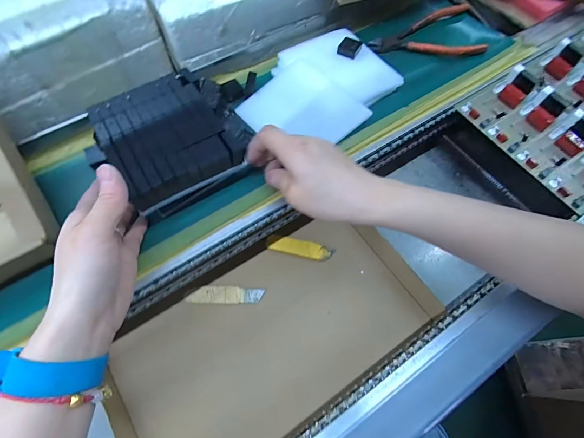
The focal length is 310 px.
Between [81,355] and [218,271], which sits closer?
[81,355]

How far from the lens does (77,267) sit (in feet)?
0.66

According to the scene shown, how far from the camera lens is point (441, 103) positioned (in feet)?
1.35

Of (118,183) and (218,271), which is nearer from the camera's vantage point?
(118,183)

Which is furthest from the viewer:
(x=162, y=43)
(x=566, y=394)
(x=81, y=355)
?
(x=566, y=394)

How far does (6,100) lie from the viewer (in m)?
0.38

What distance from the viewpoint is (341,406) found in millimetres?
269

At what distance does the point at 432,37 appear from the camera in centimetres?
46.6

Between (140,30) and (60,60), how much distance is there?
104 millimetres

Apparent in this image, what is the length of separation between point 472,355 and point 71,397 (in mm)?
306

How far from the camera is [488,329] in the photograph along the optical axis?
11.29 inches

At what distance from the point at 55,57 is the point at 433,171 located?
535 millimetres

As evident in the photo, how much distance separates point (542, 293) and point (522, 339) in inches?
1.93

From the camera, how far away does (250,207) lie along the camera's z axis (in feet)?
1.08

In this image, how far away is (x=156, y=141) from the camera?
11.56 inches

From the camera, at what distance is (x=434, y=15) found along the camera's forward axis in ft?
1.56

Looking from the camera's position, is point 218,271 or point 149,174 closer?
point 149,174

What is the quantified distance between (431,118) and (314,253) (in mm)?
229

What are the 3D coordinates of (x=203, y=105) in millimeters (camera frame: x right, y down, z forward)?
(-90, -114, 317)

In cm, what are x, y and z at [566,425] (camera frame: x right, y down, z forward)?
(62.3, 47.1, 71.8)

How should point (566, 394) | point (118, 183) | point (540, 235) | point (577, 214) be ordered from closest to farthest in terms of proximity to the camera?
point (118, 183), point (540, 235), point (577, 214), point (566, 394)

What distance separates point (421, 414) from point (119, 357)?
313 millimetres

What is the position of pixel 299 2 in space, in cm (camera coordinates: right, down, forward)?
(1.0, -31.6, 46.5)
